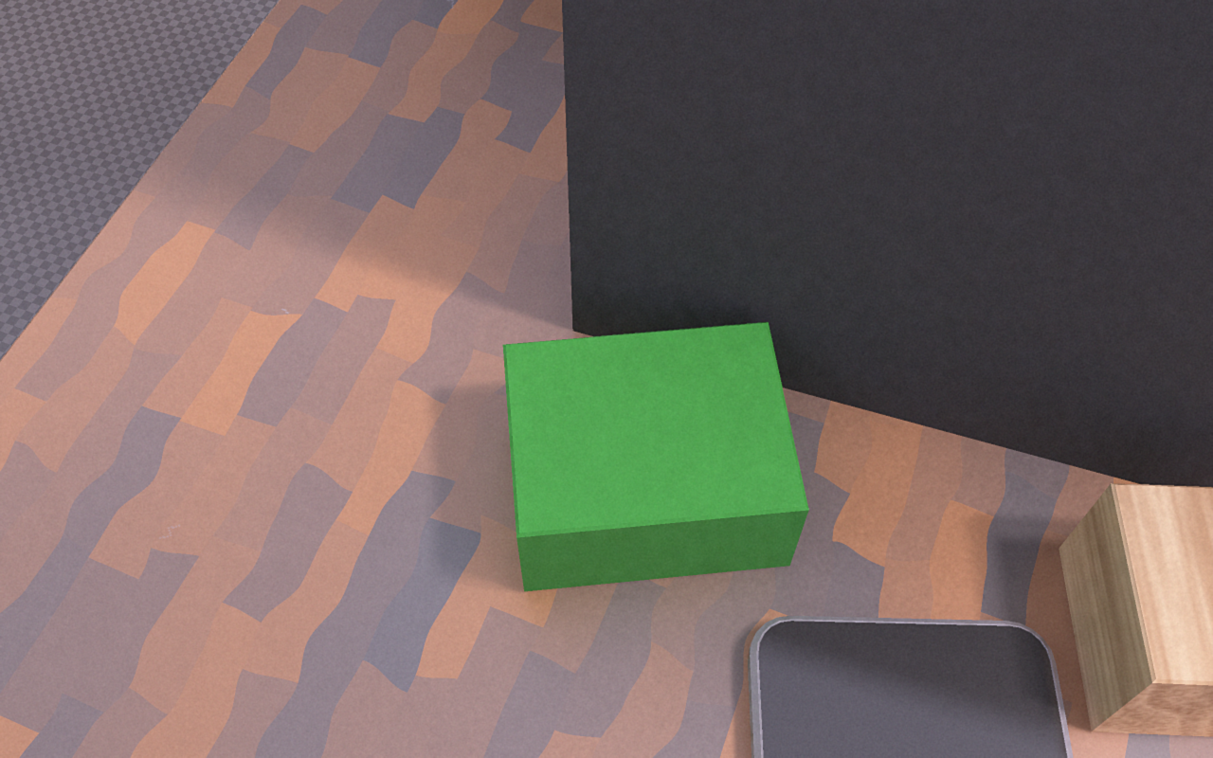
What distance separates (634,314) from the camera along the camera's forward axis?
0.336 m

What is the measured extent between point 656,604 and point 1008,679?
0.088m

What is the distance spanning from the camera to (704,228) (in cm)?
29.6

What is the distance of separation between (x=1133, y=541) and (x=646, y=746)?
12.5 cm

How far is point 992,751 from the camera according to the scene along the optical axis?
0.280 meters

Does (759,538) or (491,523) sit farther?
(491,523)

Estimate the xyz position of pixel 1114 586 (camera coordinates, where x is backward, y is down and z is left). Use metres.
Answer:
(-0.279, 0.049, -0.120)

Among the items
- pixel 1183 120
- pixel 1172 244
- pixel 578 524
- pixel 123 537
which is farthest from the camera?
pixel 123 537

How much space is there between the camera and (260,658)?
29.9cm

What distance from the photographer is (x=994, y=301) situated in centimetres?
28.4

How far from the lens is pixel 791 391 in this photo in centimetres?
34.2

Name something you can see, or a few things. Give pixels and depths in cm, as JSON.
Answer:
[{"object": "box", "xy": [651, 457], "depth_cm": 29.1}]

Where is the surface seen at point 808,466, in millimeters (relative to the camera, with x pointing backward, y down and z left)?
(-329, 24, -56)

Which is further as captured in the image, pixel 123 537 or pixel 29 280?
pixel 29 280

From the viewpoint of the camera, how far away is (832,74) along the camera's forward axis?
0.243 metres

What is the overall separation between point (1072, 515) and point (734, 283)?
0.112m

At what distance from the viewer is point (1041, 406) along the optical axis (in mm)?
312

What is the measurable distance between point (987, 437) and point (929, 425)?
16mm
